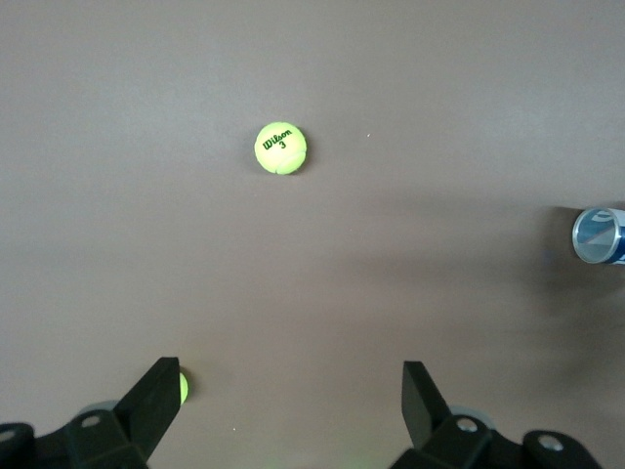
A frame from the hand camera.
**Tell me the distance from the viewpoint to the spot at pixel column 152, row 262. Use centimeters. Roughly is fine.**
The spot at pixel column 152, row 262 sits about 59 cm away.

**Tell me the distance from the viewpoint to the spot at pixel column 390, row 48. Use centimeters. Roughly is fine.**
The spot at pixel column 390, row 48 sits about 51 cm away.

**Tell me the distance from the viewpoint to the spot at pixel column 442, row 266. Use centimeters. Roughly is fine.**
The spot at pixel column 442, row 266 sits about 57 cm away.

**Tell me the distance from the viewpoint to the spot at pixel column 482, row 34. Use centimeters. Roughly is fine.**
The spot at pixel column 482, row 34 sits about 50 cm away.

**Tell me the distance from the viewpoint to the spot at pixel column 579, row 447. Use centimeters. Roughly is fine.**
The spot at pixel column 579, row 447 sits about 9 cm away.

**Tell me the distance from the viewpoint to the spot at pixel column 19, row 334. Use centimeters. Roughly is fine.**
The spot at pixel column 19, row 334 sits about 62 cm away.

